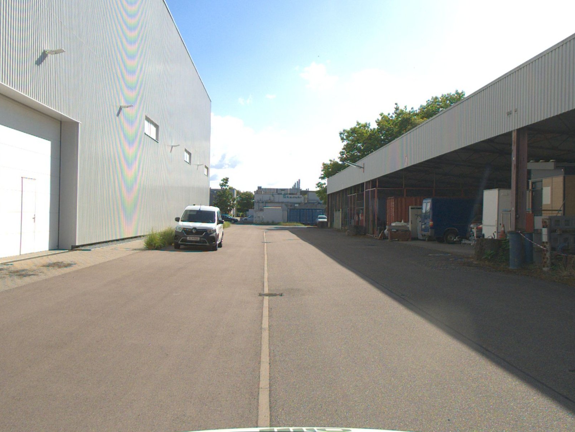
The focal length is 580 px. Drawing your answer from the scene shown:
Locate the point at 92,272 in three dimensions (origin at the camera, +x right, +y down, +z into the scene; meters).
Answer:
(-4.74, 1.31, 14.01)

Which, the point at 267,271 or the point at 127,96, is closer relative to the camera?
the point at 267,271

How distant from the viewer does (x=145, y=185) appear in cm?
3255

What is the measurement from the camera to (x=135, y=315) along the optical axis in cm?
868

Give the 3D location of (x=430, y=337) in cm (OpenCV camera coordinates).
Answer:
(181, 146, 739)

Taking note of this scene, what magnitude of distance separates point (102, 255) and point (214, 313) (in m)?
10.9

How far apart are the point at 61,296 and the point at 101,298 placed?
28.1 inches

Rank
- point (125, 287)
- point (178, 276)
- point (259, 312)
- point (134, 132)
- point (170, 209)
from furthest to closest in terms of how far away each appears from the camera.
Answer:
1. point (170, 209)
2. point (134, 132)
3. point (178, 276)
4. point (125, 287)
5. point (259, 312)

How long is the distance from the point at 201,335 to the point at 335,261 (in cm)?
1216

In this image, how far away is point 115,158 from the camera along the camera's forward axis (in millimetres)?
25840

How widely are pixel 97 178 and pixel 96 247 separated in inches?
115

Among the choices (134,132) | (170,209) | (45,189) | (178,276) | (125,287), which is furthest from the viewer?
(170,209)

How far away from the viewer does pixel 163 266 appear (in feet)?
54.0

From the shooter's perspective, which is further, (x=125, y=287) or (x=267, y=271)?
(x=267, y=271)

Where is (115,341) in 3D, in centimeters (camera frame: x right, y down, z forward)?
(-204, 142, 687)

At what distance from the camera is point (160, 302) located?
10035mm

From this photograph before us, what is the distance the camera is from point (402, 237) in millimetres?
33687

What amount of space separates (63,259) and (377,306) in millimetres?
10913

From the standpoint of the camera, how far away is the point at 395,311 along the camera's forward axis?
9.35 metres

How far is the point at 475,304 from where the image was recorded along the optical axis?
1004 cm

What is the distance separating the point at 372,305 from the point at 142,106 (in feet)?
79.4

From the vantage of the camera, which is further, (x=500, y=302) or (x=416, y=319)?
(x=500, y=302)

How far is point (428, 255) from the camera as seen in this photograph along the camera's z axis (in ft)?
70.5
